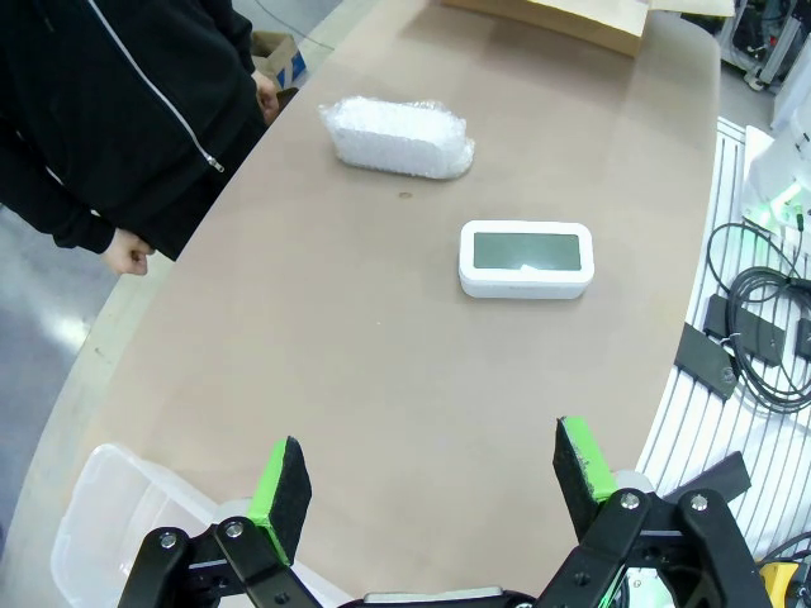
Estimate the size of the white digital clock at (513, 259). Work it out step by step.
True span ≈ 13.6 cm
Edge pixels: (459, 259), (592, 259)
Span in pixels = 592 - 459 = 133 px
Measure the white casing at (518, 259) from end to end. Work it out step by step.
True span ≈ 13.6 cm
Edge pixels: (459, 259), (592, 259)
Span in pixels = 592 - 459 = 133 px
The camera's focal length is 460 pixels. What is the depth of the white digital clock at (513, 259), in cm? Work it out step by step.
Depth = focal length * true span / span in pixels = 460 * 13.6 / 133 = 47.0 cm
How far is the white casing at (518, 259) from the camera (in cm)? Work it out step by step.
Depth = focal length * true span / span in pixels = 460 * 13.6 / 133 = 47.0 cm
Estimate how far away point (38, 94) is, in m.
0.387
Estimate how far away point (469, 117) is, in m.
0.569
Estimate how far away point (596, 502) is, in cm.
10.1
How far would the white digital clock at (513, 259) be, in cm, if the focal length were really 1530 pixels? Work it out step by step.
Depth = focal length * true span / span in pixels = 1530 * 13.6 / 133 = 156.5 cm
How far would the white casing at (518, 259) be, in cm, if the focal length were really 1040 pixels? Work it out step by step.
Depth = focal length * true span / span in pixels = 1040 * 13.6 / 133 = 106.3 cm
